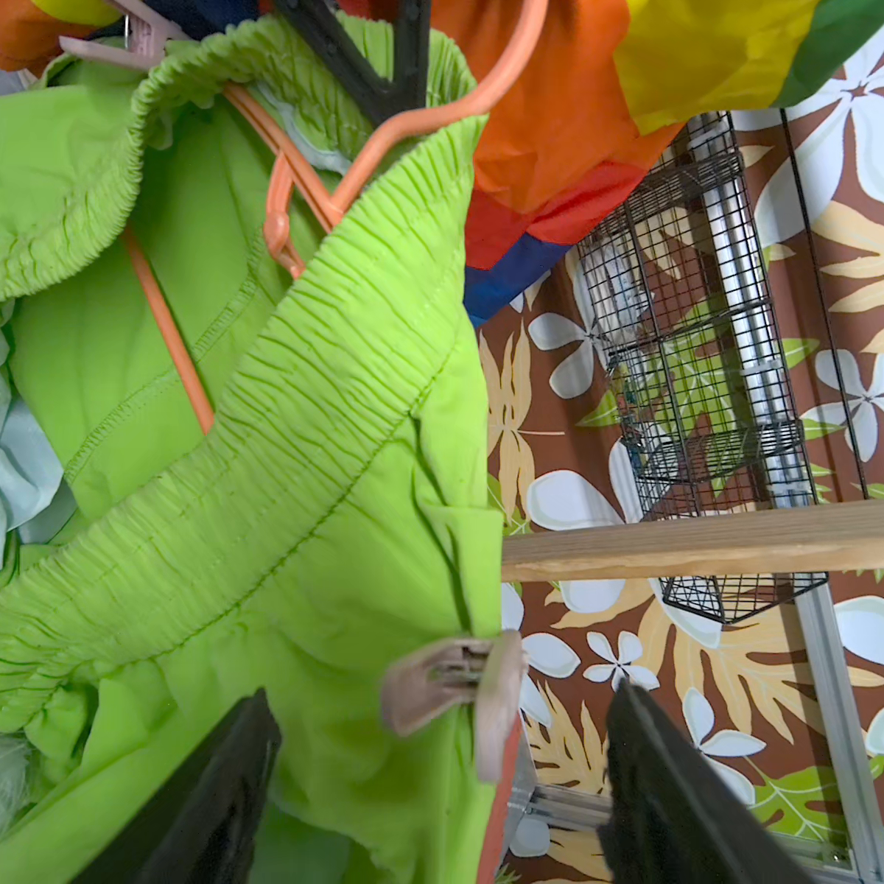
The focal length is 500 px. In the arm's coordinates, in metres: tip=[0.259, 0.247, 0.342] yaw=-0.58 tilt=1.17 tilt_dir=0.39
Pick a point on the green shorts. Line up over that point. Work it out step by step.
Green shorts: pixel (298, 497)
Spot straight below the gripper: (73, 690)
Gap right in the picture ~ 0.003 m
Gap up in the picture ~ 0.054 m
Picture right, in the arm's axes = (cos(yaw), sin(yaw)) = (cos(-0.58), sin(-0.58)) = (0.836, -0.548)
Picture up, in the arm's axes = (-sin(yaw), cos(yaw)) = (0.548, 0.836)
Move = gap right * picture right + gap up * picture up = 0.003 * (0.836, -0.548) + 0.054 * (0.548, 0.836) = (0.032, 0.043) m
Target = tip + move = (0.259, 0.247) + (0.032, 0.043) = (0.291, 0.290) m
Length of the move = sqrt(0.032**2 + 0.043**2) = 0.054 m
Lined up already (within 0.02 m)? 0.054 >= 0.02, so no
